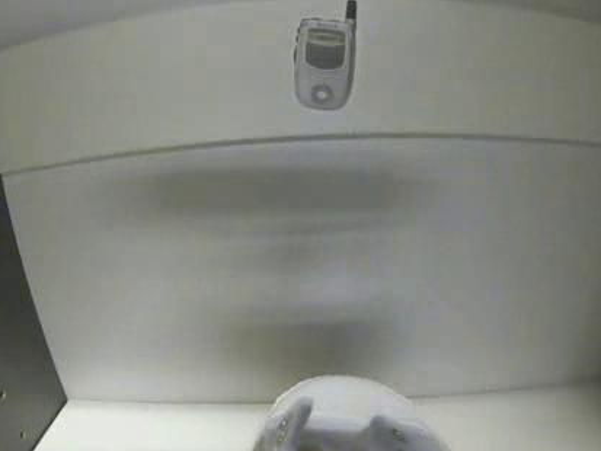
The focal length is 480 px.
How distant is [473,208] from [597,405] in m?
0.150

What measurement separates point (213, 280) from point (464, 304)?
125 millimetres

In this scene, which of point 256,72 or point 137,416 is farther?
point 137,416

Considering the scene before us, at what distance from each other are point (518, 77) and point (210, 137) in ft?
0.469

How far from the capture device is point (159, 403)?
245 mm

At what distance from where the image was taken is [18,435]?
0.188m

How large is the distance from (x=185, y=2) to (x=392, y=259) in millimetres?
163

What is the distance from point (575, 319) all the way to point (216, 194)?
202 mm

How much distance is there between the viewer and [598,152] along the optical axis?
0.200 metres

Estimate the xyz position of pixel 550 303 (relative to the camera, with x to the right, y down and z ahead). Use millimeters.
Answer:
(133, 40, 225)

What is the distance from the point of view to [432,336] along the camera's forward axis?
231 millimetres

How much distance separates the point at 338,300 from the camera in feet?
0.740

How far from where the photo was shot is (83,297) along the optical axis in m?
0.226

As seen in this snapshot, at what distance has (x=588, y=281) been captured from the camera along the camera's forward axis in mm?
220

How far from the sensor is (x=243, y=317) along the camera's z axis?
0.229 m

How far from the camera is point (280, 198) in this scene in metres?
0.211

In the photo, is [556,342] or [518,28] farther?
[556,342]

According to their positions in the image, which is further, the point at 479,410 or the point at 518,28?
the point at 479,410

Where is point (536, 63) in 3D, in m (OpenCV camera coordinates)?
(0.110, -0.091, 0.191)

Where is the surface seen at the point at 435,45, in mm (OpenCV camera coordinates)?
(60, -92, 191)

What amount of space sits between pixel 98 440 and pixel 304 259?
0.153 meters
